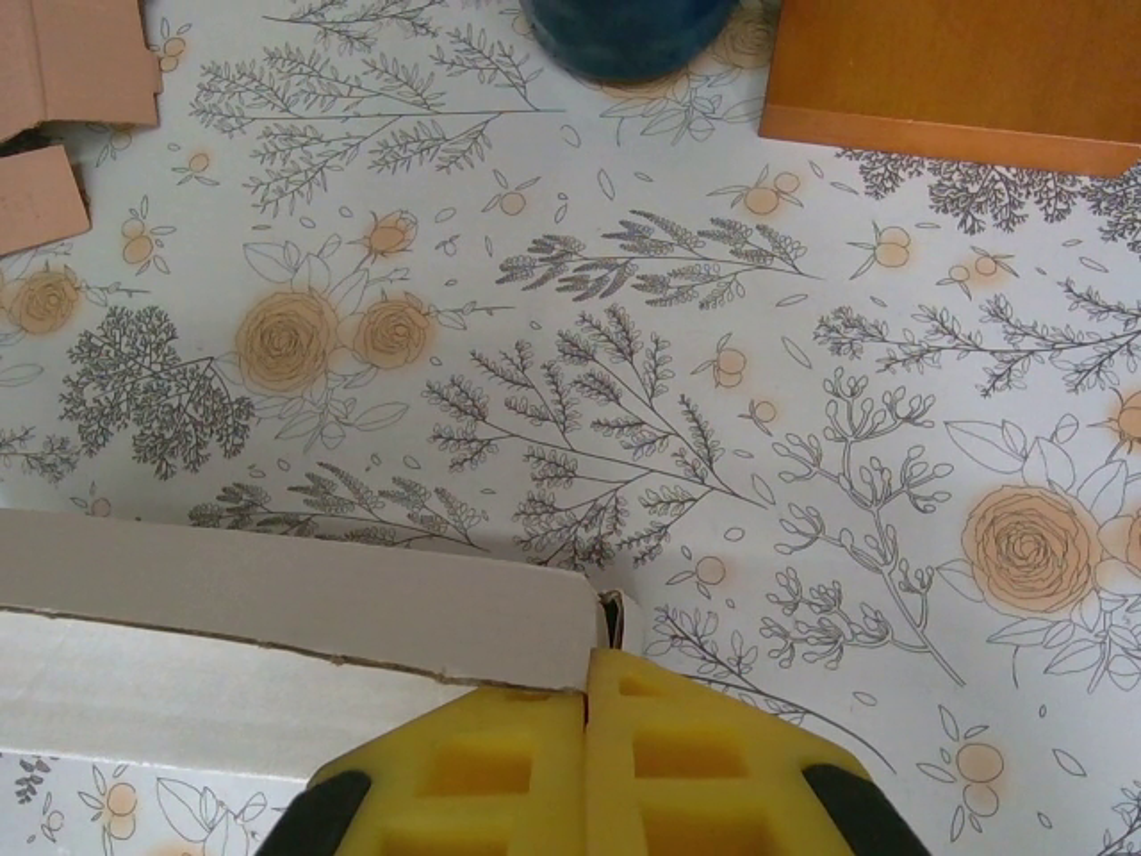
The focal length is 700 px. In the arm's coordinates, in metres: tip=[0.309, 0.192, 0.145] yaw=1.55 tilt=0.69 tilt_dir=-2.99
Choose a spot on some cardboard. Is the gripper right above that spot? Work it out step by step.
Cardboard: at (77, 63)
Going straight down, the gripper lands at: (639, 637)
Gap right in the picture: about -0.212 m
Gap up in the picture: about 0.224 m
Picture right, in the arm's axes = (cos(yaw), sin(yaw)) = (cos(1.55), sin(1.55)) = (0.021, 1.000)
Picture up, in the arm's axes = (-sin(yaw), cos(yaw)) = (-1.000, 0.021)
Move = gap right * picture right + gap up * picture up = -0.212 * (0.021, 1.000) + 0.224 * (-1.000, 0.021) = (-0.228, -0.207) m
Target = tip + move = (0.309, 0.192) + (-0.228, -0.207) = (0.081, -0.015) m
Length of the move = sqrt((-0.228)^2 + (-0.207)^2) = 0.308 m
Lined up (within 0.02 m)? 0.308 >= 0.02, so no
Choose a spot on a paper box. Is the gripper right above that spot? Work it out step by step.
Paper box: at (200, 650)
Going straight down, the gripper lands at: (639, 637)
Gap right in the picture: about -0.045 m
Gap up in the picture: about 0.007 m
Picture right, in the arm's axes = (cos(yaw), sin(yaw)) = (cos(1.55), sin(1.55)) = (0.021, 1.000)
Picture up, in the arm's axes = (-sin(yaw), cos(yaw)) = (-1.000, 0.021)
Move = gap right * picture right + gap up * picture up = -0.045 * (0.021, 1.000) + 0.007 * (-1.000, 0.021) = (-0.008, -0.045) m
Target = tip + move = (0.309, 0.192) + (-0.008, -0.045) = (0.301, 0.147) m
Length of the move = sqrt((-0.008)^2 + (-0.045)^2) = 0.046 m
Lined up (within 0.02 m)? 0.046 >= 0.02, so no
